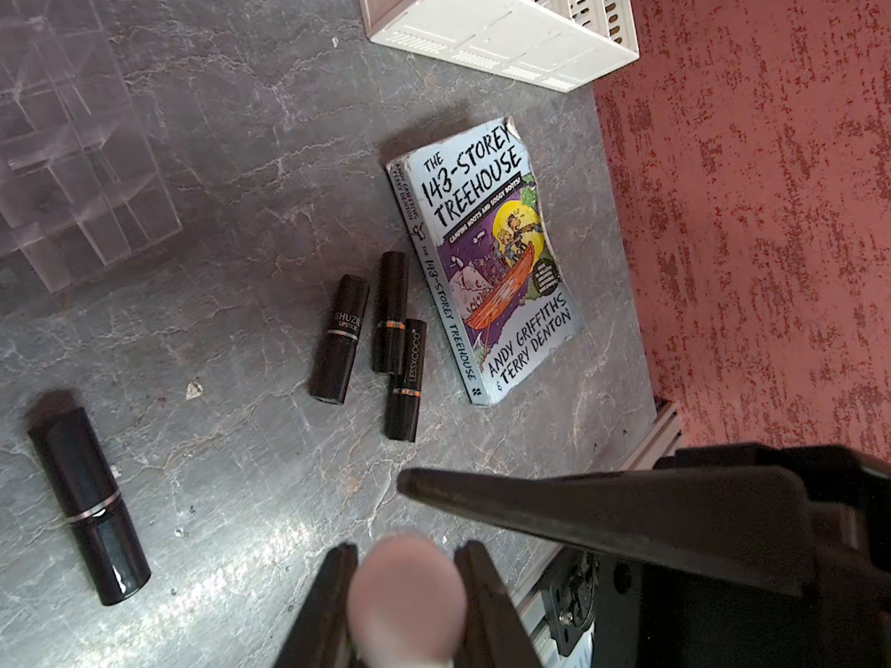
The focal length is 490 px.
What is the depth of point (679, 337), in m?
0.71
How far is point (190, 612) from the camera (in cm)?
23.6
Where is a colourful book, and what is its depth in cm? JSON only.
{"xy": [462, 183], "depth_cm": 38.6}
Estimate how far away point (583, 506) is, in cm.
10.1
